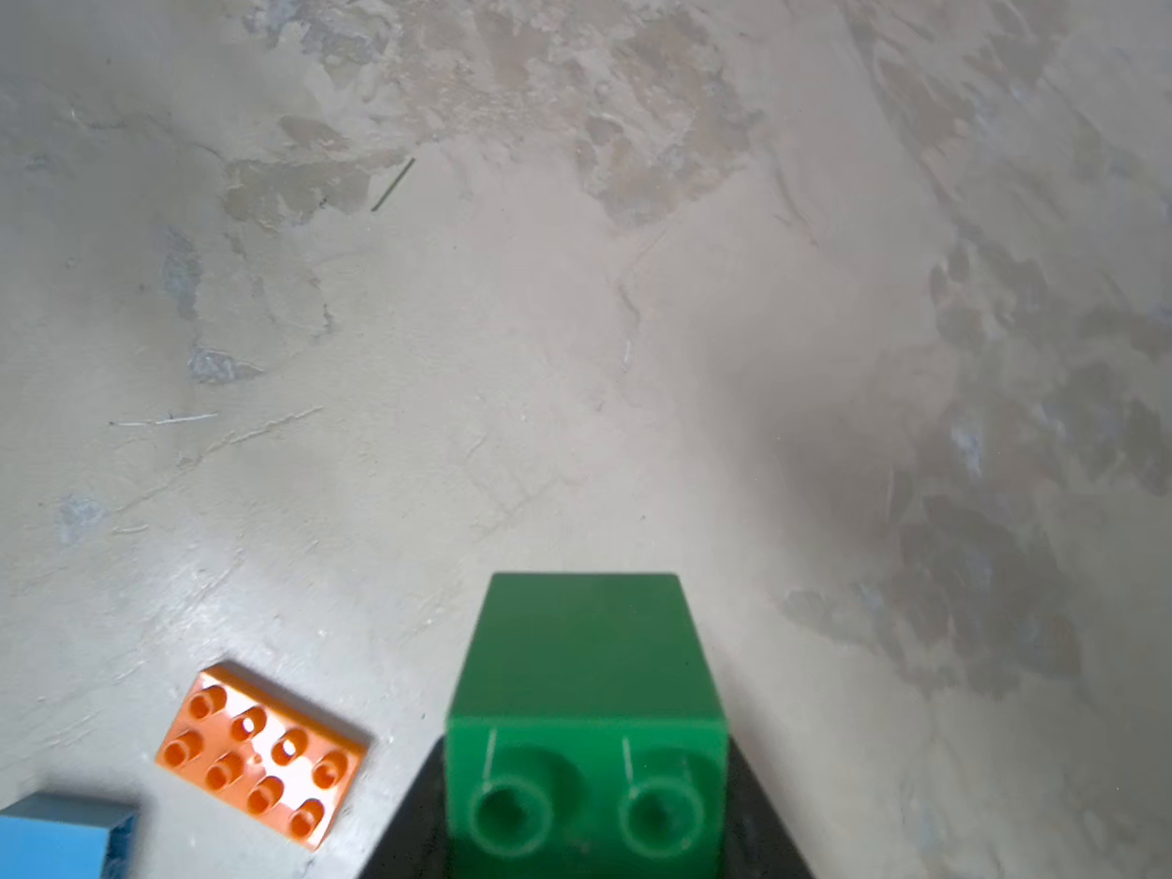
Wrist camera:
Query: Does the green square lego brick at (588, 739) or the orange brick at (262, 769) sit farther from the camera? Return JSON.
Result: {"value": "orange brick"}
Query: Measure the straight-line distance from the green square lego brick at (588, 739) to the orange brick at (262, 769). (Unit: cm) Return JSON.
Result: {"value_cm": 19.6}
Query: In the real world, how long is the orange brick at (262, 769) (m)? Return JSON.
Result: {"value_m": 0.062}
